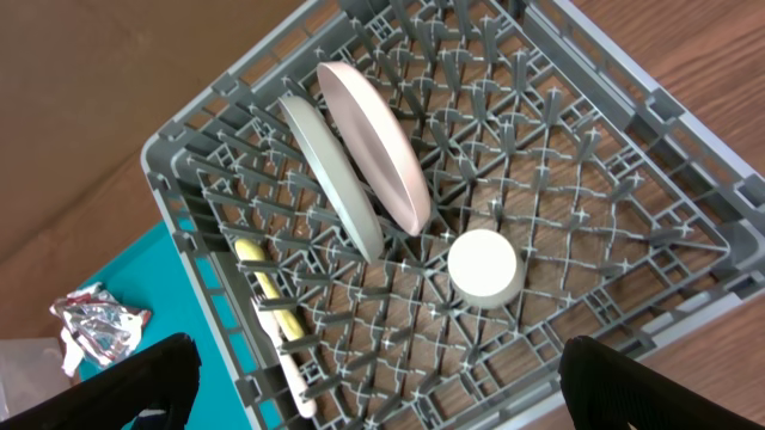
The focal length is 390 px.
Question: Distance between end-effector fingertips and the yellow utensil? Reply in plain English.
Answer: About 38.7 cm straight-line.

